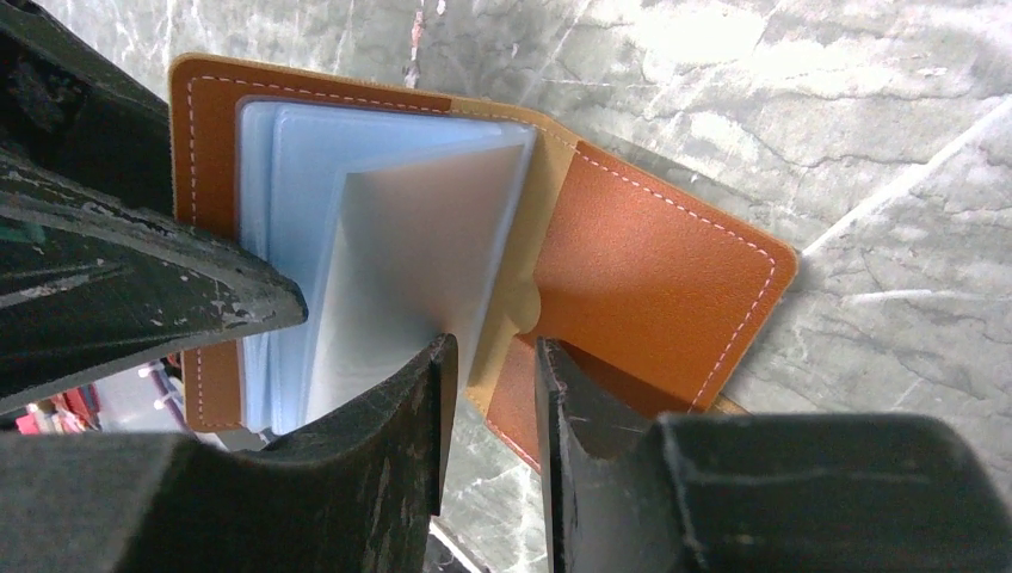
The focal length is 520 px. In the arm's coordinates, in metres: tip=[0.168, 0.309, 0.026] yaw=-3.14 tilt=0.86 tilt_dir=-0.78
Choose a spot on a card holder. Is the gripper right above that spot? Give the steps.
Card holder: pixel (637, 275)
Going straight down, the gripper lands at: (521, 336)
Gap right in the picture ~ 0.036 m
Gap up in the picture ~ 0.026 m
Picture right, in the arm's axes = (cos(yaw), sin(yaw)) = (cos(-3.14), sin(-3.14)) = (-1.000, -0.002)
Picture up, in the arm's axes = (-sin(yaw), cos(yaw)) = (0.002, -1.000)
Move = gap right * picture right + gap up * picture up = 0.036 * (-1.000, -0.002) + 0.026 * (0.002, -1.000) = (-0.036, -0.026) m
Target = tip + move = (0.168, 0.309) + (-0.036, -0.026) = (0.132, 0.283) m
Distance to move = sqrt((-0.036)**2 + (-0.026)**2) = 0.044 m
Lined up (within 0.02 m)? 0.044 >= 0.02, so no
